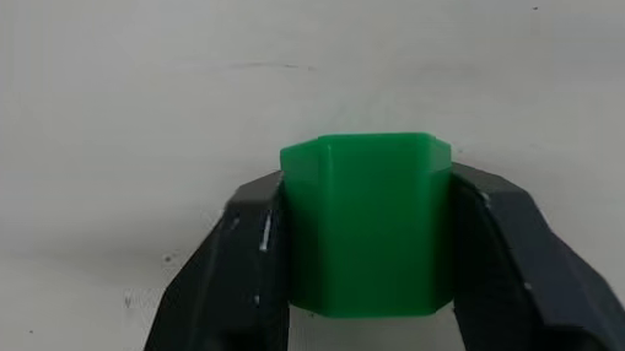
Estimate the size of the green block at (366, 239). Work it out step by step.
Physical span ≈ 2.9 cm
Edge pixels: (365, 135), (367, 316)
Apparent span = √((367 - 365)² + (316 - 135)²) = 181 px
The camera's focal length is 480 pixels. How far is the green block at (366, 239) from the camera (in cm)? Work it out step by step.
Distance = focal length · physical span / apparent span = 480 · 2.9 / 181 = 7.7 cm
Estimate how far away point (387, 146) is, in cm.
7.8
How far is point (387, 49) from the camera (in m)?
0.107
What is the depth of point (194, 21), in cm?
10.8
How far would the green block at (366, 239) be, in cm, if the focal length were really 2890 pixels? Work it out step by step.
Distance = focal length · physical span / apparent span = 2890 · 2.9 / 181 = 46.3 cm
